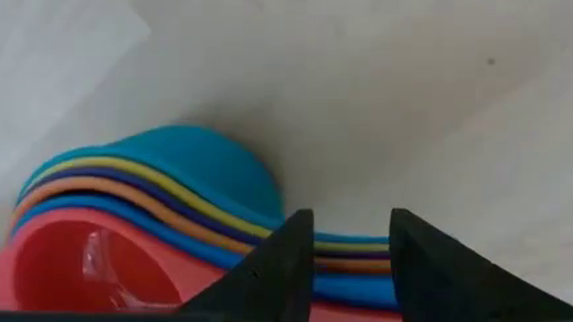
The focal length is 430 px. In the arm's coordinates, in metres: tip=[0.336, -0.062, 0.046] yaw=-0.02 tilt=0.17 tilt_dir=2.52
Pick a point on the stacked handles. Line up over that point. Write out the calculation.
Stacked handles: at (349, 259)
Where the gripper would land: (357, 165)
Gap right in the picture ~ 0.001 m
Gap up in the picture ~ -0.007 m
Picture right, in the arm's axes = (cos(yaw), sin(yaw)) = (cos(-0.02), sin(-0.02)) = (1.000, -0.020)
Picture up, in the arm's axes = (-sin(yaw), cos(yaw)) = (0.020, 1.000)
Move = gap right * picture right + gap up * picture up = 0.001 * (1.000, -0.020) + (-0.007) * (0.020, 1.000) = (0.001, -0.007) m
New position = tip + move = (0.336, -0.062) + (0.001, -0.007) = (0.337, -0.069) m
Length of the move = sqrt(0.001**2 + (-0.007)**2) = 0.007 m
Lined up before the move (within 0.02 m)? 0.007 < 0.02, so yes
